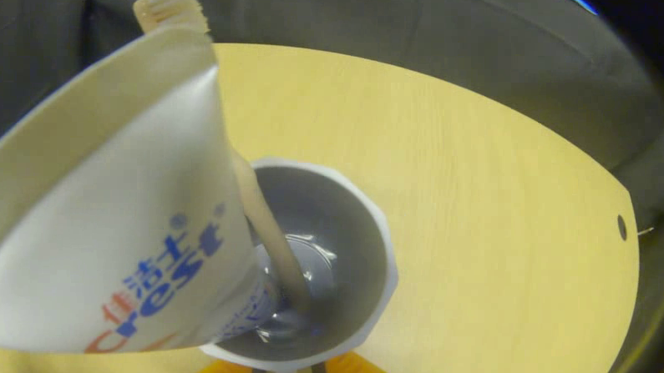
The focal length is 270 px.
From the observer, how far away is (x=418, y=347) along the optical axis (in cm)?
16.5

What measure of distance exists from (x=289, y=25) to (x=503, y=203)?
0.449 meters

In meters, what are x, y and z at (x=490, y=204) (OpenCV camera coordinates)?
(0.171, 0.016, 0.250)

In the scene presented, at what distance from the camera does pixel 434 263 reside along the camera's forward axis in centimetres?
20.7

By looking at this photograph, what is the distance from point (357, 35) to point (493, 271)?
429 millimetres

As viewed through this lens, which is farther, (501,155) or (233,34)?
(233,34)

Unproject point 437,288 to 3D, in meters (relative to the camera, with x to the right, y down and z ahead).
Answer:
(0.090, 0.090, 0.195)

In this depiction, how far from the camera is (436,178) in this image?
10.15 inches

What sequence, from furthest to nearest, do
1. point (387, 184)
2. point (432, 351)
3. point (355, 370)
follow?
point (387, 184), point (432, 351), point (355, 370)

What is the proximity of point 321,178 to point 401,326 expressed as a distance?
0.152 meters

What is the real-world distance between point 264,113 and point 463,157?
0.752 feet

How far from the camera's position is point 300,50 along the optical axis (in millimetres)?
380

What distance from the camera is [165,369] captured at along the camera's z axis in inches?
4.95

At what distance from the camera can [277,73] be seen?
1.087ft

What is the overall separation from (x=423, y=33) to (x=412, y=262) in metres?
0.390

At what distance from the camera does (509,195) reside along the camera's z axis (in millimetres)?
261

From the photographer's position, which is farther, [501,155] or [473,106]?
[473,106]

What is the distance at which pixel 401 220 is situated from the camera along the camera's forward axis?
22.5 centimetres

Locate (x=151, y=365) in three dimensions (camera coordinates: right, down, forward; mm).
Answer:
(-132, 153, 125)

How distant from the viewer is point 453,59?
0.368m

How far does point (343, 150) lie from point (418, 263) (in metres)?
0.136

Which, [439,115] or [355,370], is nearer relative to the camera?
[355,370]

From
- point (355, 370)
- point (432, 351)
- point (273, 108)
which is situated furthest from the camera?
point (273, 108)
